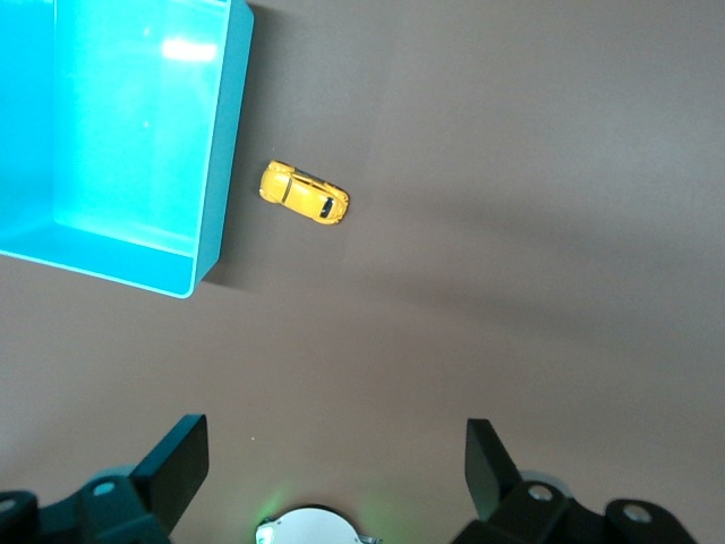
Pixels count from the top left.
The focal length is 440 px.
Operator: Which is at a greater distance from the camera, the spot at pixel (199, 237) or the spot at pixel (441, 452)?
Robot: spot at pixel (441, 452)
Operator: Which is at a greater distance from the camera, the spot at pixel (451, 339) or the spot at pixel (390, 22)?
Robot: spot at pixel (451, 339)
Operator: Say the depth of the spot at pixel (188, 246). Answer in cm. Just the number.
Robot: 56.6
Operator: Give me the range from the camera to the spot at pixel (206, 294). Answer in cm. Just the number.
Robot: 58.6
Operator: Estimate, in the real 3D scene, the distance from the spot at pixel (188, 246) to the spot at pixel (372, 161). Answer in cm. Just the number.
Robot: 26.0
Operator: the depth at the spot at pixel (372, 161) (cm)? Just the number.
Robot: 52.1
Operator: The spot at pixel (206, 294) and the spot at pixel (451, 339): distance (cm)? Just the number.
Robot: 33.3
